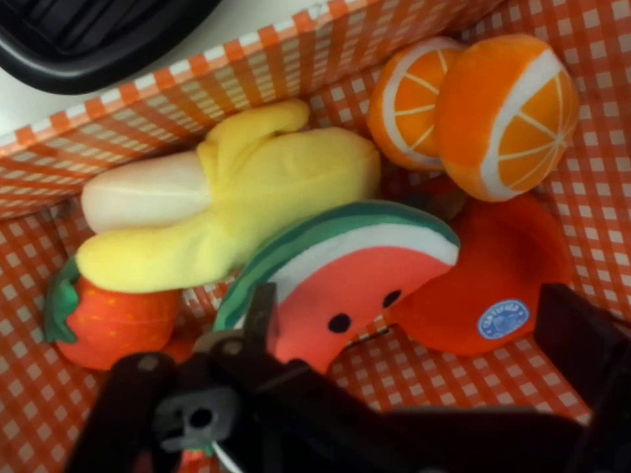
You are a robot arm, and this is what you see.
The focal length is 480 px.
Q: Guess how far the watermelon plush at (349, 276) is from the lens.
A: 0.162m
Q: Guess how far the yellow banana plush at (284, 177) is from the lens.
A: 0.191m
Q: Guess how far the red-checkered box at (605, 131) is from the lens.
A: 0.179m
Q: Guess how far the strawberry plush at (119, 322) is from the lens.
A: 0.190m
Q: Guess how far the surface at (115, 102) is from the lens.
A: 0.137m
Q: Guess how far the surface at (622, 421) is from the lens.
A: 0.084m
